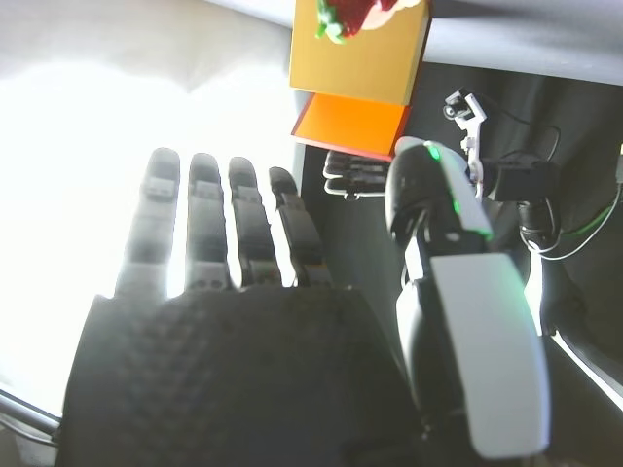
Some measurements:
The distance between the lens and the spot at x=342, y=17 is 13.1 cm.
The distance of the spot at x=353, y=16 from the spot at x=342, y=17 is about 0.6 cm.
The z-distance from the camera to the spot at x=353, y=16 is 13.3 cm.
